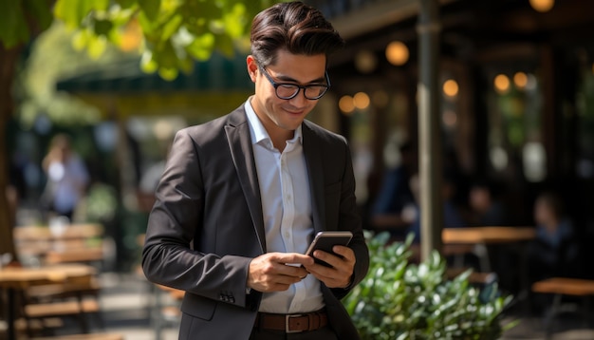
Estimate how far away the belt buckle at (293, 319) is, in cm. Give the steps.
Opposite edges: (293, 314), (293, 332)
True size ~ 5.3 cm
Size in pixels = 332 - 314 = 18 px
Focal length ~ 1070 px
Distance = focal length * true size / size in pixels = 1070 * 5.3 / 18 = 315.1 cm
